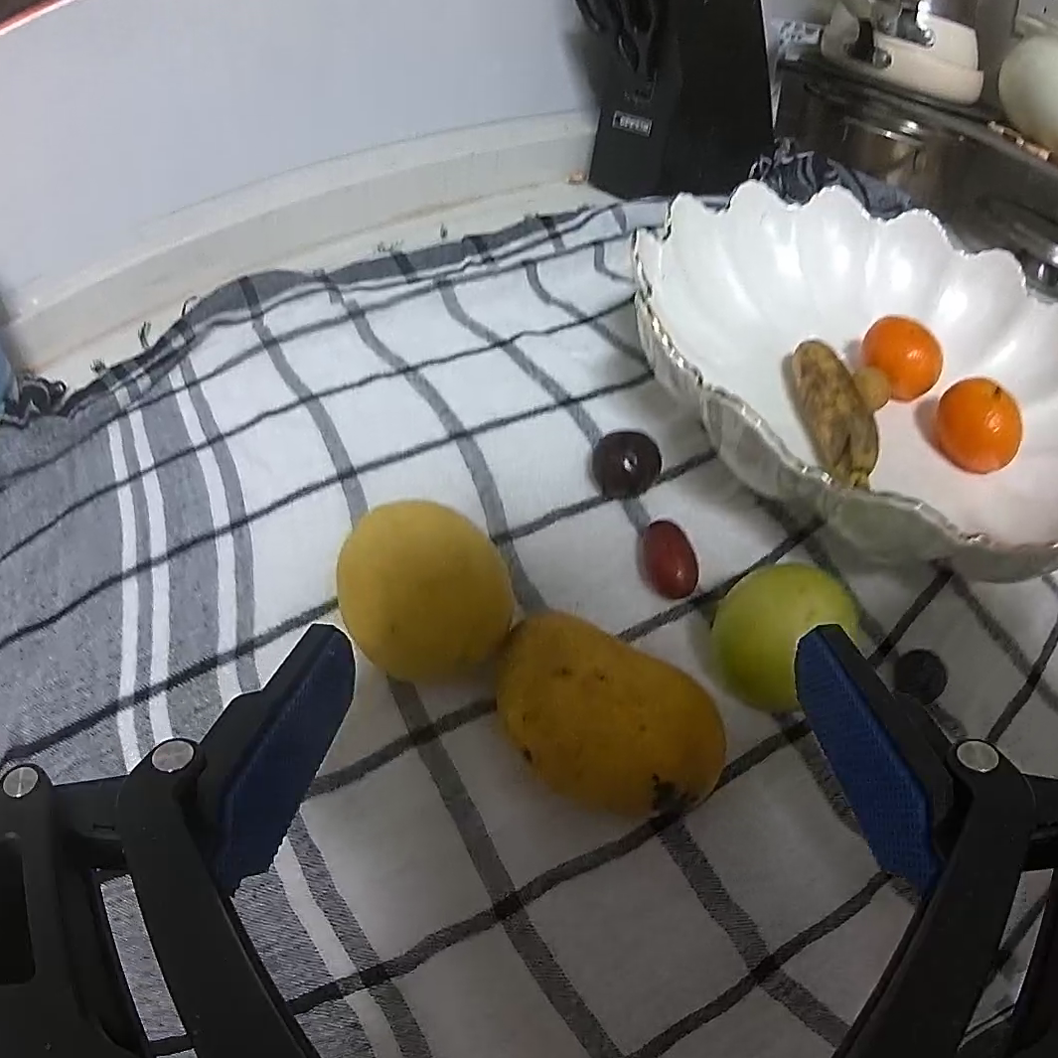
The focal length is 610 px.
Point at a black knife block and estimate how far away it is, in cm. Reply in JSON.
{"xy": [681, 78], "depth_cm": 39.1}
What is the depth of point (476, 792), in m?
0.166
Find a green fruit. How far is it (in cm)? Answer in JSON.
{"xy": [781, 620], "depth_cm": 16.8}
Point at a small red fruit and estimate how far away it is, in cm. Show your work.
Location: (669, 557)
Edge pixels: (669, 521), (669, 599)
Span in pixels = 599 - 521 = 78 px
True span ≈ 2.9 cm
Distance = focal length · true span / span in pixels = 610 · 2.9 / 78 = 22.7 cm
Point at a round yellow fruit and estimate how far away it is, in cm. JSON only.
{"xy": [425, 587], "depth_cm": 16.7}
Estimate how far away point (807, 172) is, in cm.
47.3
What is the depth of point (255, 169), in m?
0.365
